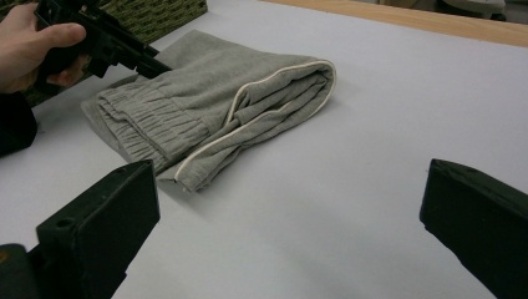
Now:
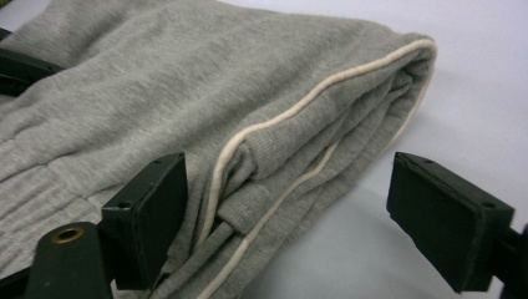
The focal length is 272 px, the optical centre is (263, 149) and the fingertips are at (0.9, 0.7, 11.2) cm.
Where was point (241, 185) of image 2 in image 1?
[244, 106]
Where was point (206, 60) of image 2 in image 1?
[240, 68]
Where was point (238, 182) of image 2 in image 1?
[243, 104]
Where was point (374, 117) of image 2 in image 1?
[307, 93]
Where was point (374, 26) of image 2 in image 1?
[312, 58]
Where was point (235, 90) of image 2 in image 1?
[250, 78]
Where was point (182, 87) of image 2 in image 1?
[228, 77]
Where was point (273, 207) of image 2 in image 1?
[256, 118]
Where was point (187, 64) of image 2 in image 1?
[232, 69]
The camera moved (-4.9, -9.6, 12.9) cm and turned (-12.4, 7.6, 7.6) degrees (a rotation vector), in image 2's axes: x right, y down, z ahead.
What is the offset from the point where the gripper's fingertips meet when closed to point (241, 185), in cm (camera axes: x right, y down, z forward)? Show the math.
Match in image 1: (244, 106)
Lens distortion: small
Without the rotation = (244, 106) rotated by (12.4, -7.6, -7.6) degrees = (195, 47)
Shift in y = 47 − 185 = -138 px
Pixels from centre = 47 − 149 = -102 px
Depth = (focal length × move down − pixels from centre × move ahead) ÷ shift = (272 × (-9.6) − (-102) × 12.9) ÷ (-138) = (-2611.2 − (-1315.8)) ÷ (-138) = -1295.4 ÷ (-138) = 9.4 cm
Right of the camera = (x − centre x) × depth ÷ focal length = (241 − 263) × 9.4 ÷ 272 = -0.8 cm
Down from the camera = (y − centre y) × depth ÷ focal length = (185 − 149) × 9.4 ÷ 272 = 1.2 cm
From the fingertips = (right, down, depth) − fingertips = (-0.8, 1.2, 9.4) − (0.9, 0.7, 11.2) = (-1.7, 0.5, -1.8) cm
Between the fingers? yes
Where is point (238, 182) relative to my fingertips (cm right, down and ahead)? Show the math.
Match in image 1: (243, 104)
Lens distortion: small
Without the rotation = (243, 104) rotated by (12.4, -7.6, -7.6) degrees = (193, 45)
Shift in y = 45 − 182 = -137 px
Pixels from centre = 45 − 149 = -104 px
Depth = (focal length × move down − pixels from centre × move ahead) ÷ shift = (272 × (-9.6) − (-104) × 12.9) ÷ (-137) = (-2611.2 − (-1341.6)) ÷ (-137) = -1269.6 ÷ (-137) = 9.3 cm
Right of the camera = (x − centre x) × depth ÷ focal length = (238 − 263) × 9.3 ÷ 272 = -0.9 cm
Down from the camera = (y − centre y) × depth ÷ focal length = (182 − 149) × 9.3 ÷ 272 = 1.1 cm
From the fingertips = (right, down, depth) − fingertips = (-0.9, 1.1, 9.3) − (0.9, 0.7, 11.2) = (-1.8, 0.4, -1.9) cm
Between the fingers? yes
